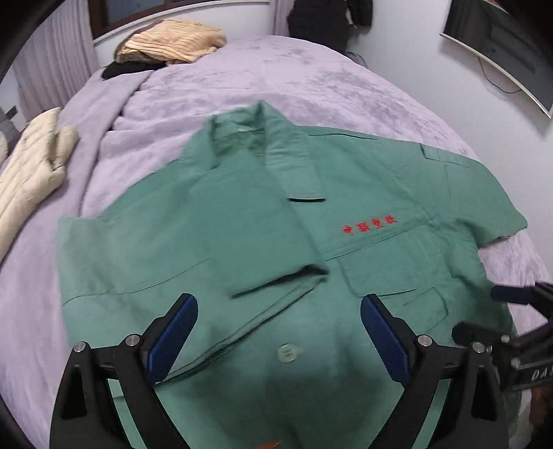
What's the straight distance from the spot at pixel (198, 94) over to the spot at pixel (393, 180), in m?

Estimated: 0.405 metres.

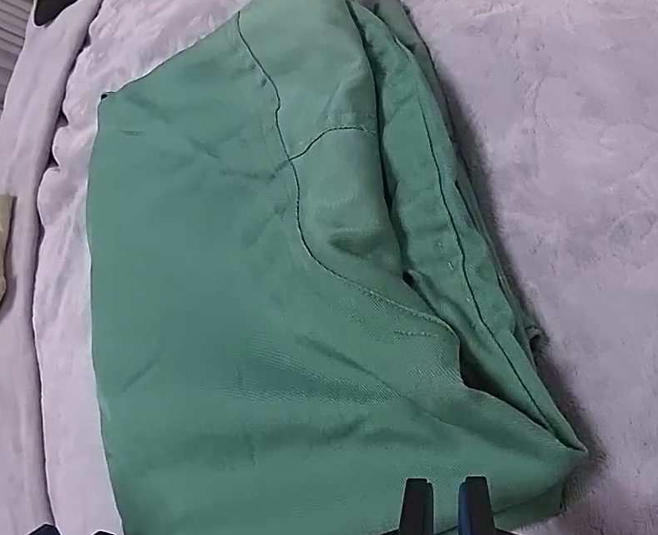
What's the straight distance from the spot at pixel (88, 314) over to the spot at pixel (467, 171), in m?

Estimated: 0.337 metres.

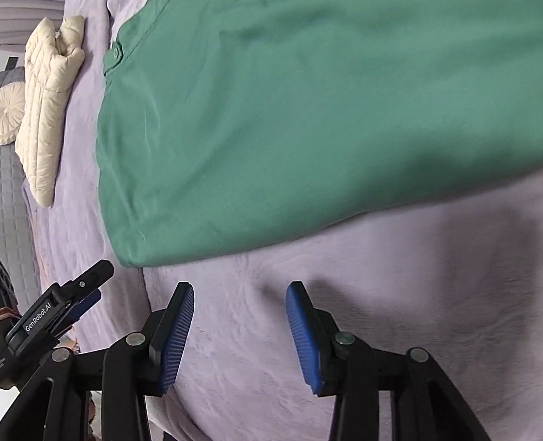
What's the straight distance from the spot at pixel (218, 206) over to the spot at pixel (299, 92), in m?

Estimated: 0.084 metres.

